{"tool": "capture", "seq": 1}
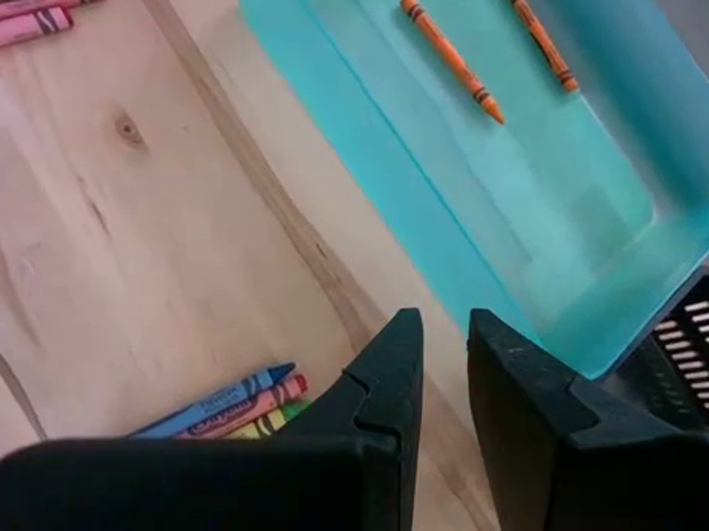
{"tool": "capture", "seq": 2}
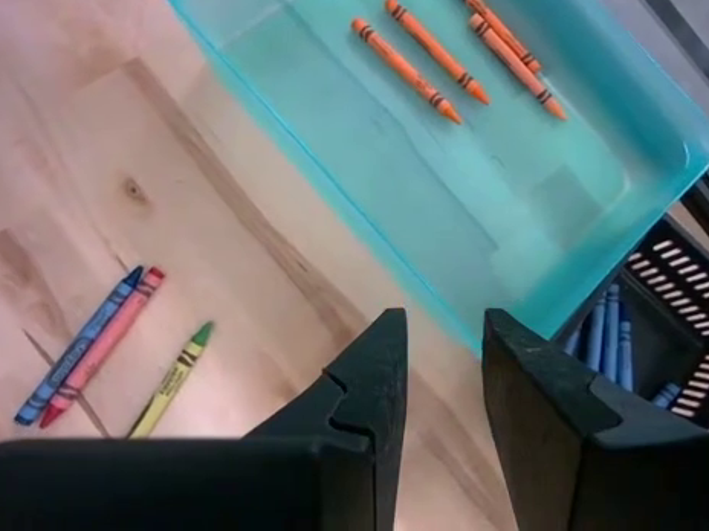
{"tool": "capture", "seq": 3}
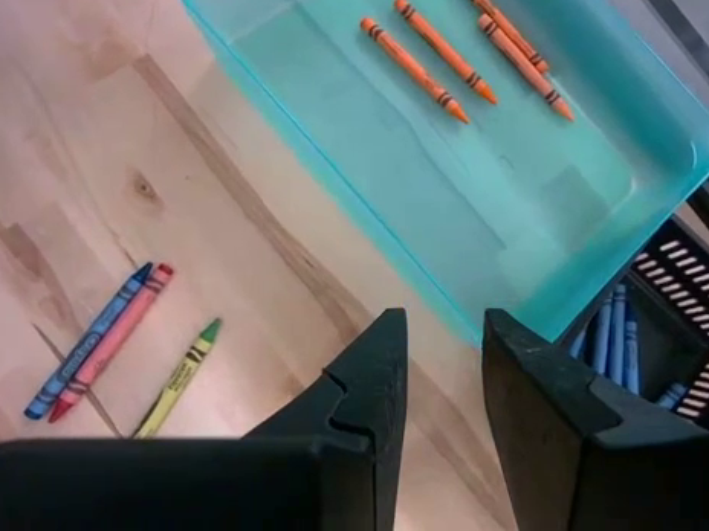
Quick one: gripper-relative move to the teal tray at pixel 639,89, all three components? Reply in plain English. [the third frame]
To touch the teal tray at pixel 639,89, the robot must shift its gripper 12.9 centimetres right, 4.3 centimetres up and 21.9 centimetres forward.
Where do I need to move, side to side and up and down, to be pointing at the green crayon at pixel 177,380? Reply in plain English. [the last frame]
Before approaching the green crayon at pixel 177,380, the arm must first move 12.9 centimetres left and 9.6 centimetres down.
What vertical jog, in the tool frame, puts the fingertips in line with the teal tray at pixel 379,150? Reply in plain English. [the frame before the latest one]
Seen from the wrist camera, the teal tray at pixel 379,150 sits off the gripper axis vertically, at 0.7 centimetres up.
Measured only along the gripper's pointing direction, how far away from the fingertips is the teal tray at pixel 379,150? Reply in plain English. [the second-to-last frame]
Measured along the approach axis, the fingertips are short of the teal tray at pixel 379,150 by 21.1 centimetres.
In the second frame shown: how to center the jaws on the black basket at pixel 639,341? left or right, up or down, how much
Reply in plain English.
Lining up the fingers on the black basket at pixel 639,341 means moving them 13.5 centimetres right and 10.6 centimetres down.
